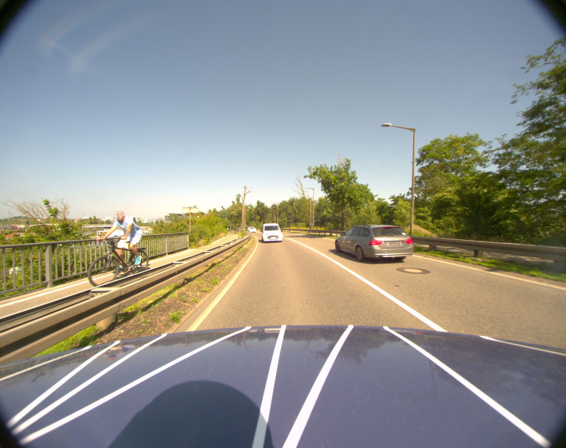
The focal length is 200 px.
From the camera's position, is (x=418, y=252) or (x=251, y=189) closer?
(x=418, y=252)

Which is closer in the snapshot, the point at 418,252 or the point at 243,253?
the point at 418,252

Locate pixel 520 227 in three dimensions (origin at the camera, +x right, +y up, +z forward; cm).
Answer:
(1104, -5, 927)

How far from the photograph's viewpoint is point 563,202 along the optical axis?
8.30 meters

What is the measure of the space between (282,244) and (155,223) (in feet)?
30.1

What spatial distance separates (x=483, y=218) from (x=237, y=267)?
1268 cm

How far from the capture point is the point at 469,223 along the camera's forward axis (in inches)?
430

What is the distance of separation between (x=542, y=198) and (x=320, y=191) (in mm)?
14878

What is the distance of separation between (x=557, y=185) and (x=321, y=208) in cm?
5000

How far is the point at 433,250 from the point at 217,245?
13.6m

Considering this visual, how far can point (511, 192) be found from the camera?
408 inches

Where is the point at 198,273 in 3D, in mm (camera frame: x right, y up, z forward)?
(-2163, -1187, 5042)

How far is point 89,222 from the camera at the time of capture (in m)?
10.8

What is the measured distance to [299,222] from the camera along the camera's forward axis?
68.8m

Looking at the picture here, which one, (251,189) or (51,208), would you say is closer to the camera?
(51,208)

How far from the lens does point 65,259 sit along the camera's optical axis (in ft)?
15.7

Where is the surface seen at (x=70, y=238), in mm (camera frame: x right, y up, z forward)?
(-10384, -586, 9670)

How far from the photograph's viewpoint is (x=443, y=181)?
22.8m

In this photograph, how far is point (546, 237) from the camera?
8075 mm

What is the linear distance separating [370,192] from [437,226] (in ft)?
69.8

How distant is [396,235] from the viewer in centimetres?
583

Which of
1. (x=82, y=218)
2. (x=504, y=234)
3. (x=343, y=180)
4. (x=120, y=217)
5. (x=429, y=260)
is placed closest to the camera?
(x=120, y=217)

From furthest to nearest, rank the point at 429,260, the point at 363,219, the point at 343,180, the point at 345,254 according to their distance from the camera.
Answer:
the point at 363,219 → the point at 343,180 → the point at 345,254 → the point at 429,260
